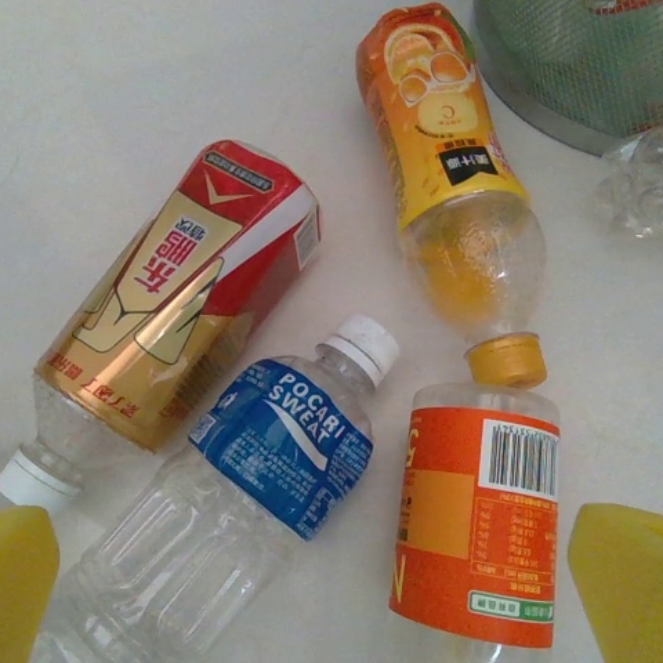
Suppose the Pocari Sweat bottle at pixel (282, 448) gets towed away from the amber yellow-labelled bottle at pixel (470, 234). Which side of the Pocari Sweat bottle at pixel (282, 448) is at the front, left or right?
left
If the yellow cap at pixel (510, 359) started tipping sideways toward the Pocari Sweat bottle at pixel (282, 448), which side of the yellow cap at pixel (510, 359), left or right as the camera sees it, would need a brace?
left
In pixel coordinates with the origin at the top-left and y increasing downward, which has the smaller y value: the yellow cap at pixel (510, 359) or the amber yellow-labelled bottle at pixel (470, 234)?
the amber yellow-labelled bottle
